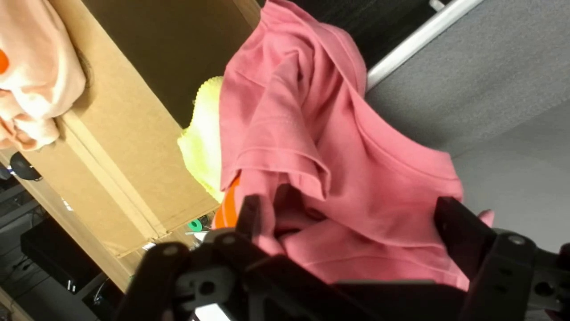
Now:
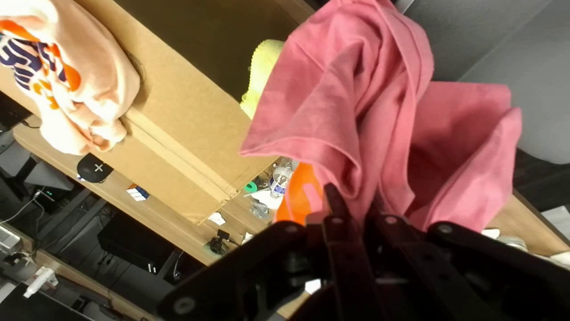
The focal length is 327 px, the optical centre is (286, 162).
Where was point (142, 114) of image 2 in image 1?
[81, 121]
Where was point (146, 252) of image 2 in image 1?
[69, 267]
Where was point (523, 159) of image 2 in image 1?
hidden
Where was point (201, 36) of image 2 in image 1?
[168, 56]
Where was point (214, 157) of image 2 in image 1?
[150, 188]
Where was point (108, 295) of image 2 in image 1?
[10, 307]
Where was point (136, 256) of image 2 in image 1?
[58, 269]
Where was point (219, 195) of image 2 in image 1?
[147, 231]
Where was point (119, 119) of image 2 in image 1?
[53, 120]
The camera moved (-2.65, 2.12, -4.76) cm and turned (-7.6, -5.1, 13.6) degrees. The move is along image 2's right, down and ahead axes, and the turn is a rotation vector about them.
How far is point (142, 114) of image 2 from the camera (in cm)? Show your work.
Same point in image 1: (81, 121)
Lens distortion: small
Without the rotation = (81, 121) rotated by (7.6, 5.1, -13.6) degrees = (108, 124)
Shift in x = 108 - 142 = -34 px
Pixels from centre = 108 - 286 = -178 px
Depth = (focal length × move right - pixels from centre × move ahead) / shift = (327 × (-2.65) - (-178) × (-4.76)) / (-34) = (-866.55 - 847.28) / (-34) = -1713.83 / (-34) = 50.4 cm
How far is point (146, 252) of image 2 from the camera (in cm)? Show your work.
Same point in image 1: (69, 267)
Lens distortion: small
Without the rotation = (69, 267) rotated by (7.6, 5.1, -13.6) degrees = (139, 257)
Shift in x = 139 - 146 = -7 px, too small to triangulate
Estimated depth ≈ 242.8 cm
